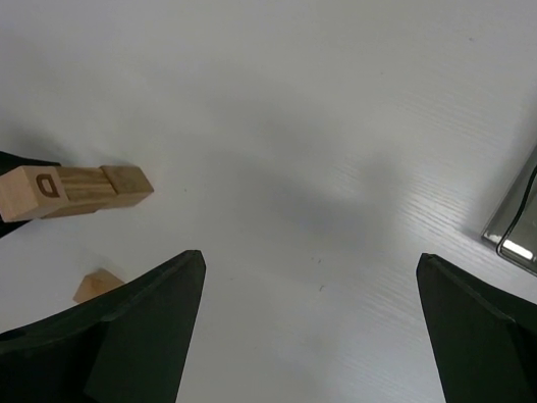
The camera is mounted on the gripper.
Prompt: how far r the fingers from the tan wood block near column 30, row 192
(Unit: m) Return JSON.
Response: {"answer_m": 0.222}

